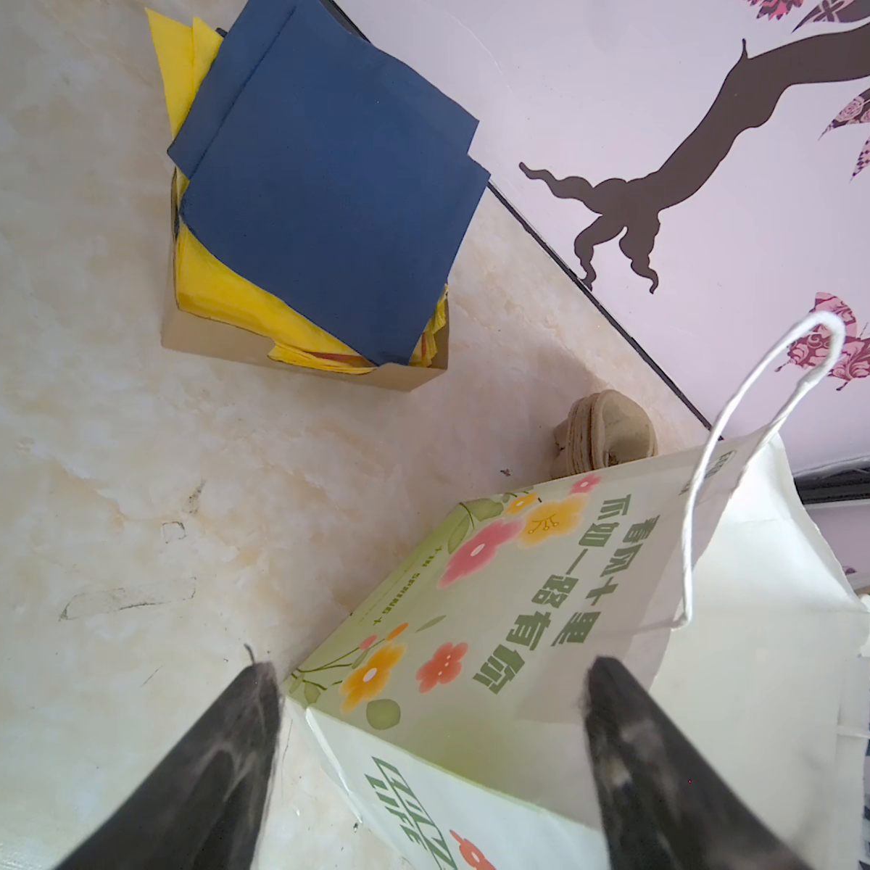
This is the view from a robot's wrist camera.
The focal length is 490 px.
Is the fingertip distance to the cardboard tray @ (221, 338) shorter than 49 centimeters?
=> Yes
